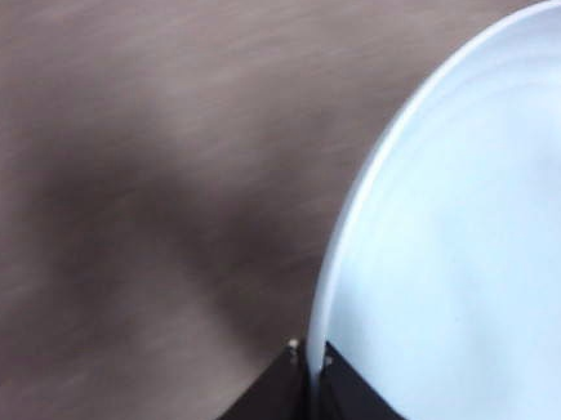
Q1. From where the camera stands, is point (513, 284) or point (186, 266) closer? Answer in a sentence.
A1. Of point (513, 284) and point (186, 266), the lower depth value goes to point (513, 284).

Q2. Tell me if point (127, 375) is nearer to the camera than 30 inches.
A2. yes

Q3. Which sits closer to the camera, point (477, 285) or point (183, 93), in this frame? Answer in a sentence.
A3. For point (477, 285) versus point (183, 93), closer to the camera is point (477, 285).

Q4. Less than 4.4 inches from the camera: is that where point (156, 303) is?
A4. no

